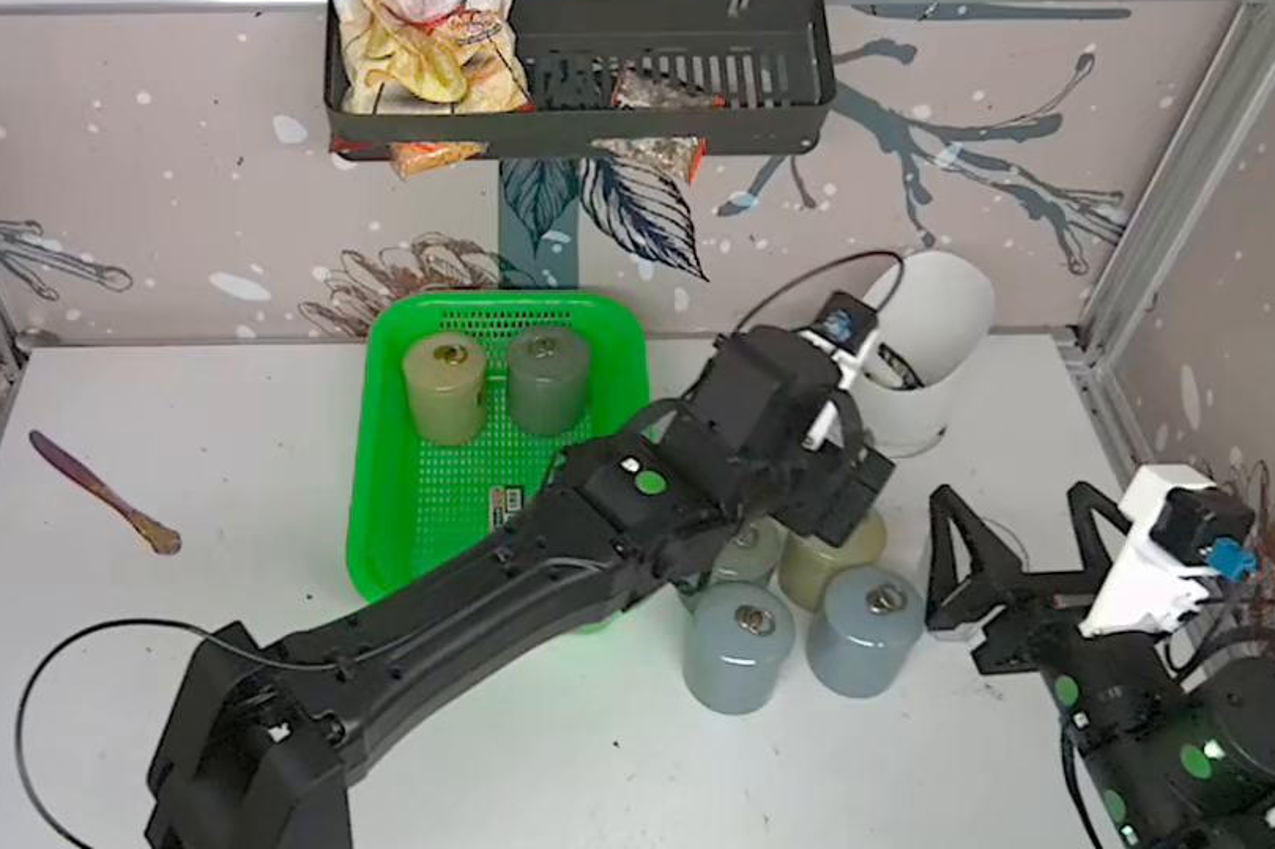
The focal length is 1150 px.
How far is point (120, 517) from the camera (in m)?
1.087
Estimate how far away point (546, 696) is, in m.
0.962
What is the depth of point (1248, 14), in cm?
97.7
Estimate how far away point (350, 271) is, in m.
1.216
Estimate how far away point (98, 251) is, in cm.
119.0
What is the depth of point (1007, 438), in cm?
115.3
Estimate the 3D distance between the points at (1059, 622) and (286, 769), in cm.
38.9
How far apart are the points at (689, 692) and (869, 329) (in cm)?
39.4
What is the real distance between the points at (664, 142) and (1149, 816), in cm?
58.0
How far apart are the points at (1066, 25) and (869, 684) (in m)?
0.617
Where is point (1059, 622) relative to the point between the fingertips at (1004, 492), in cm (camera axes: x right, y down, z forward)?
-1.2, 6.2, -9.0
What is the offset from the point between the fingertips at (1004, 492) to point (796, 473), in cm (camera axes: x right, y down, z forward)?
-11.0, -1.0, 4.3
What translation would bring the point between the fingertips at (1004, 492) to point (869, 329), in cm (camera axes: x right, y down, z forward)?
-7.0, -9.7, 2.7
